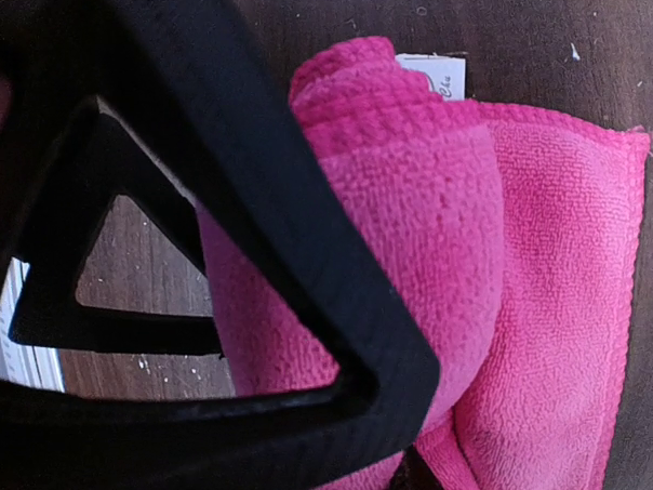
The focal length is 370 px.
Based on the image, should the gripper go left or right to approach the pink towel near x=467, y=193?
right
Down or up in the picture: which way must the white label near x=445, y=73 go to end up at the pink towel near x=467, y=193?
down
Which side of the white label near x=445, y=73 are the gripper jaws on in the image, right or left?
left
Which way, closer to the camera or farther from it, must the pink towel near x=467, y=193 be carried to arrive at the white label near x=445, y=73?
farther
